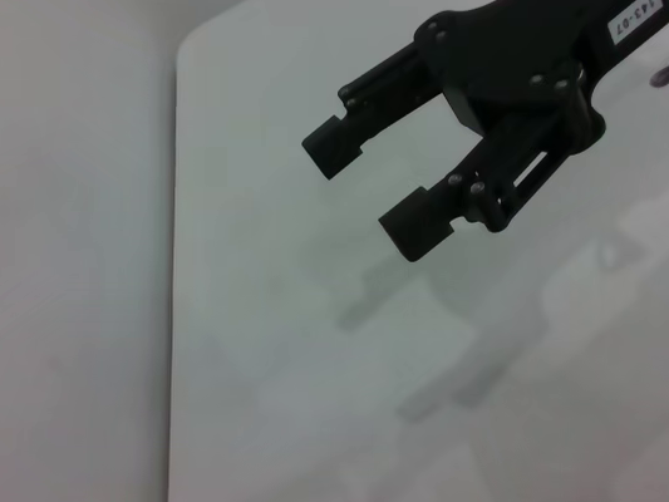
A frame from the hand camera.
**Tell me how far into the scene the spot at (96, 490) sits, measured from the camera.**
From the lens, the spot at (96, 490) is about 41.0 cm away.

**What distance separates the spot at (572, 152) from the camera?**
The distance from the camera to the spot at (572, 152) is 24.2 cm.

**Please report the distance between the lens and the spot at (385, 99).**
The camera is separated from the spot at (385, 99) by 28.2 cm.

